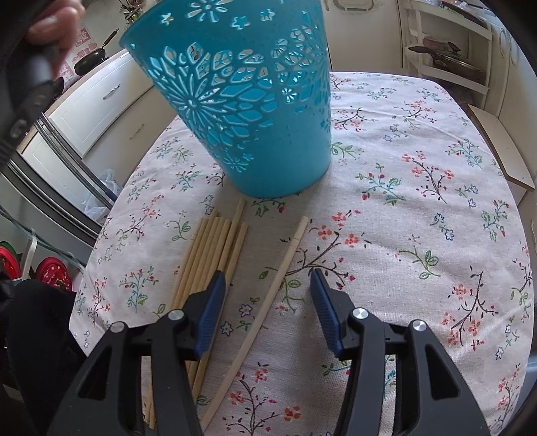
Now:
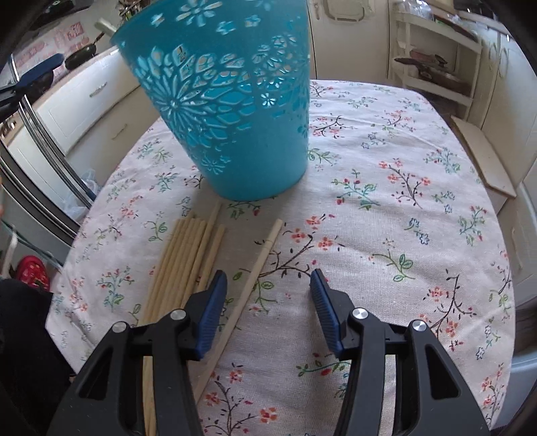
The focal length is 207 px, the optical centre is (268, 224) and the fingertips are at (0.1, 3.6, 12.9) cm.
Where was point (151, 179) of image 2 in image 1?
[172, 179]
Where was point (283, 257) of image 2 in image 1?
[310, 255]
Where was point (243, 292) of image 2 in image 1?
[269, 291]
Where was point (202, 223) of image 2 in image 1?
[227, 222]
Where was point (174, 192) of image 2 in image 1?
[196, 190]
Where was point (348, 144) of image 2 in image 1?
[370, 137]
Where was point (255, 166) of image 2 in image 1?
[279, 163]
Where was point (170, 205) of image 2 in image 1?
[193, 204]
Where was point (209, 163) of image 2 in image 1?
[232, 161]
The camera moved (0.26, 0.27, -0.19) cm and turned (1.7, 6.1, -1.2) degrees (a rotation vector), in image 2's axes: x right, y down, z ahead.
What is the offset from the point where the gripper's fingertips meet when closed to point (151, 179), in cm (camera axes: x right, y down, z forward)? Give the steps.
Same point in image 1: (172, 179)
Lens distortion: too large to triangulate
Depth ≈ 21.6 cm
Right of the camera ≈ -14.1 cm
Down from the camera ≈ -5.3 cm
From the fingertips = (right, down, depth) − fingertips = (-14.1, -5.3, 21.6) − (0.1, 3.6, 12.9) = (-14.2, -8.9, 8.7) cm
Between the fingers? no
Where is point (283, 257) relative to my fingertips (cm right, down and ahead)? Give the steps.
Same point in image 1: (310, 255)
Lens distortion: small
Without the rotation = (310, 255) rotated by (-1.7, -6.1, 1.2) degrees = (287, 261)
Shift in x = 287 − 283 = 4 px, too small to triangulate
Depth ≈ 13.7 cm
Right of the camera = (x − centre x) × depth / focal length = (283 − 268) × 13.7 / 207 = 1.0 cm
Down from the camera = (y − centre y) × depth / focal length = (257 − 224) × 13.7 / 207 = 2.2 cm
From the fingertips = (right, down, depth) − fingertips = (1.0, 2.2, 13.7) − (0.1, 3.6, 12.9) = (0.9, -1.4, 0.8) cm
Between the fingers? maybe
